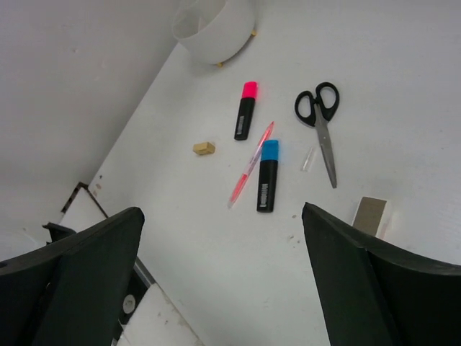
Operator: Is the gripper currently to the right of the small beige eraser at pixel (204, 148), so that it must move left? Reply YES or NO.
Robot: YES
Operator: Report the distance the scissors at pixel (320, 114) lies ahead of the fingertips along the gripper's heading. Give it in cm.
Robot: 23.2 cm
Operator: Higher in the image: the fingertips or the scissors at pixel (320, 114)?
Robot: the scissors at pixel (320, 114)
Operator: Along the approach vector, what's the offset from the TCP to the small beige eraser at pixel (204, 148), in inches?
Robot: 10.3 in
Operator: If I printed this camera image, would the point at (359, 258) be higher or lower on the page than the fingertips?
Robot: lower
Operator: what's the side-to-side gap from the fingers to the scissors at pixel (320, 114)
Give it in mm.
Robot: 129 mm right
